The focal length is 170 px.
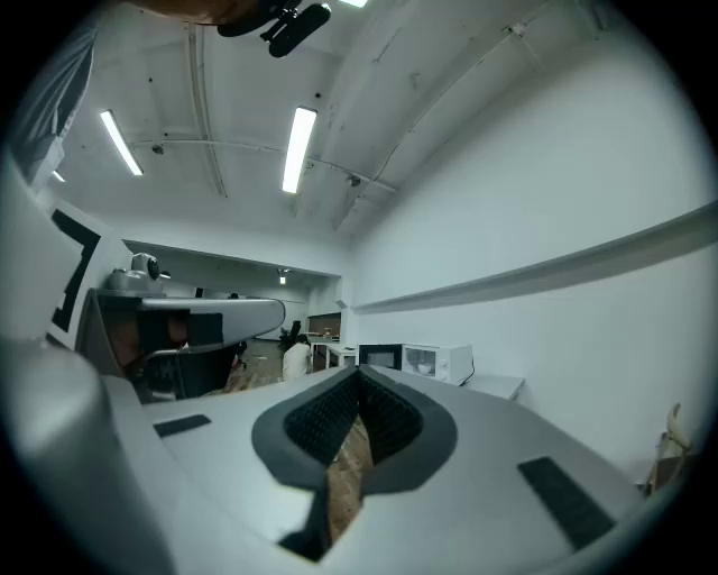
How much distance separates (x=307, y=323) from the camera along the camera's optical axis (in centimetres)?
533.5

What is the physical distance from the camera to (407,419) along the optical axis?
0.062 m

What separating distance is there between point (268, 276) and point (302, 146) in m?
4.546

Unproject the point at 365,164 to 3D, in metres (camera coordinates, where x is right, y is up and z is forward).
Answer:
(0.082, 1.593, 1.945)

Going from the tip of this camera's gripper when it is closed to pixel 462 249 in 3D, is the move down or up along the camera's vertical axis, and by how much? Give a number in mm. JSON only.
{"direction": "up", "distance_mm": 341}

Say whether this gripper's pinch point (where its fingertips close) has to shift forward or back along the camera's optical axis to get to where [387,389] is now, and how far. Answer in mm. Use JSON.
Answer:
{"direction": "back", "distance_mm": 28}

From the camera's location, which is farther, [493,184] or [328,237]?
[328,237]

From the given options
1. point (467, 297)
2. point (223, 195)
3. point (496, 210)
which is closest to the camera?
point (496, 210)

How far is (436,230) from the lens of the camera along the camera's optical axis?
4.864 ft

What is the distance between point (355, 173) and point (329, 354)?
2.737 m

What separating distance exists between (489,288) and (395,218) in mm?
1480

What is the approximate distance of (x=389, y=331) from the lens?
7.275 ft

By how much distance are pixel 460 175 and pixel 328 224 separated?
8.863ft

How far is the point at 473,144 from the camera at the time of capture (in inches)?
42.10

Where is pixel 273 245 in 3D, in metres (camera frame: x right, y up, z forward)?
(-1.561, 0.744, 2.859)

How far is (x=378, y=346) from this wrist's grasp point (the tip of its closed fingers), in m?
1.060

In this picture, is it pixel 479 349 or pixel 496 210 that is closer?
pixel 496 210

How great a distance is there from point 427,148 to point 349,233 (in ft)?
7.588

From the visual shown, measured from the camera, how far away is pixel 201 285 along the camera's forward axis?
4265mm

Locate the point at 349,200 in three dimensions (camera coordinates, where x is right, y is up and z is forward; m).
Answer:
(-0.156, 1.413, 2.620)

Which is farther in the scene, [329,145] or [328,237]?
[328,237]

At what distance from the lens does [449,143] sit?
133.2 centimetres

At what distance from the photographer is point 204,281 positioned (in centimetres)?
431.9

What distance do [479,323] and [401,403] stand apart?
143.7cm

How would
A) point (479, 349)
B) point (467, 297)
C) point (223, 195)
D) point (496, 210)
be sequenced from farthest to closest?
1. point (223, 195)
2. point (467, 297)
3. point (479, 349)
4. point (496, 210)

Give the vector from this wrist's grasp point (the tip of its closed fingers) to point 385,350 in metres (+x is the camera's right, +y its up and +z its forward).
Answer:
(0.188, -0.391, 1.009)

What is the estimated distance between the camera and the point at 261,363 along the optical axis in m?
3.428
